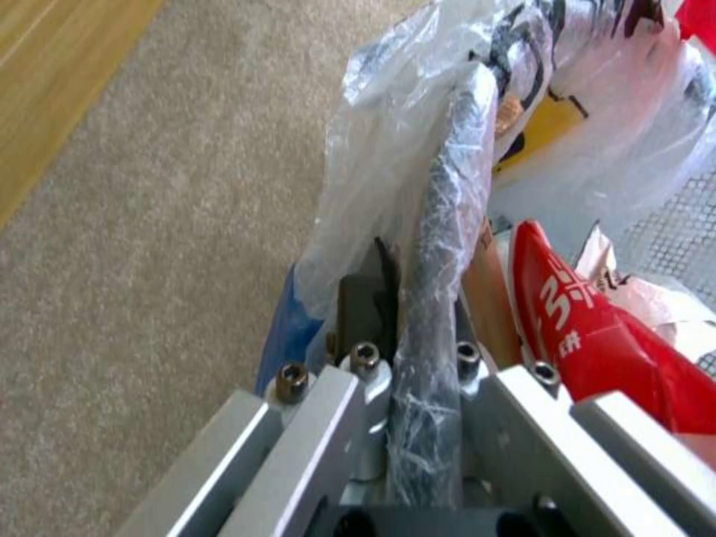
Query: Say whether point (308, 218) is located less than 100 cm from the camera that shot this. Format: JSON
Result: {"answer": true}
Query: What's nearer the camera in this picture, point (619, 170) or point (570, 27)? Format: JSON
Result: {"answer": "point (570, 27)"}
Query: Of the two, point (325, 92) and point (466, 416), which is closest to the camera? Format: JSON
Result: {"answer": "point (466, 416)"}
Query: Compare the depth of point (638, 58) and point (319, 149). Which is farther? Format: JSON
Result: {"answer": "point (319, 149)"}
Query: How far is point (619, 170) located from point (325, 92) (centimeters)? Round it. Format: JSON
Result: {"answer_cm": 36}
